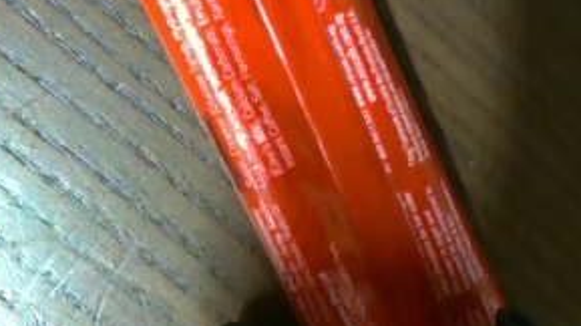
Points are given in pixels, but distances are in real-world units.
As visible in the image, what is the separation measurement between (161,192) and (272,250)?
18mm

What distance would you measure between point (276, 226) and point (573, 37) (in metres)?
0.054

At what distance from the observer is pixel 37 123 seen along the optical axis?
0.093 m

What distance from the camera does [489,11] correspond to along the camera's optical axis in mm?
95

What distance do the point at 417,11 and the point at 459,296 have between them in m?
0.042

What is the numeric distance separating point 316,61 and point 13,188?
4.6 centimetres

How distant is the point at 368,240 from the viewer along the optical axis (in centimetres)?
8.8

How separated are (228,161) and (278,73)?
1.4 centimetres

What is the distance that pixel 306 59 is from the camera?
0.085 m

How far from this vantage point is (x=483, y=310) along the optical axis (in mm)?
95

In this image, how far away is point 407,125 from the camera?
90 millimetres

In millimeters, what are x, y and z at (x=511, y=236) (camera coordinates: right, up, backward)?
(35, -11, -100)

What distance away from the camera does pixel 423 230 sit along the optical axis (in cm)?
9.0

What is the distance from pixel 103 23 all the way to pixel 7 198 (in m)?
0.028

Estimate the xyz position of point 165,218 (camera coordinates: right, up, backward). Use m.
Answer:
(-0.017, -0.008, -0.096)

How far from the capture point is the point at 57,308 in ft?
0.318

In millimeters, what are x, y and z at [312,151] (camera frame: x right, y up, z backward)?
(3, 1, -86)

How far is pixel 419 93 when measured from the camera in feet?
0.314
